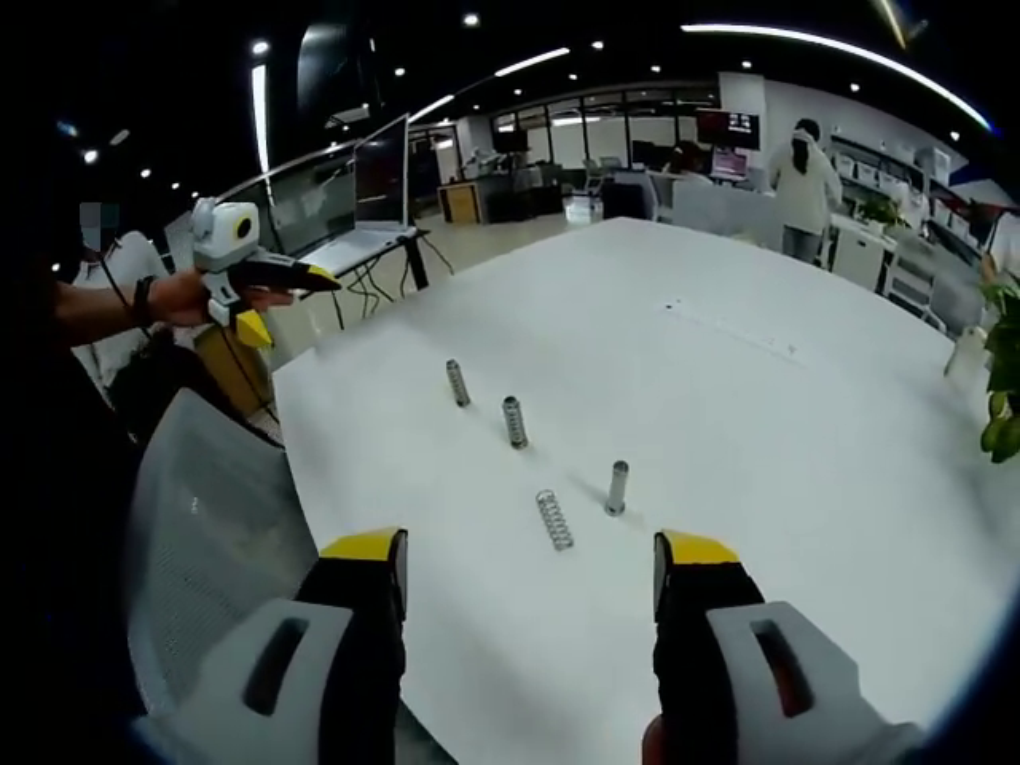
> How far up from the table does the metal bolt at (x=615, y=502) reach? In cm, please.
About 6 centimeters.
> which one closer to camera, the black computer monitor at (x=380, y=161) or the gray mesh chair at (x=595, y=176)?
The black computer monitor.
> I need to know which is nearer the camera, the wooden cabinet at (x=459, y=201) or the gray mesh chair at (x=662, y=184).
The gray mesh chair.
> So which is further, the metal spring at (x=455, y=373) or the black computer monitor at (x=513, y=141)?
The black computer monitor.
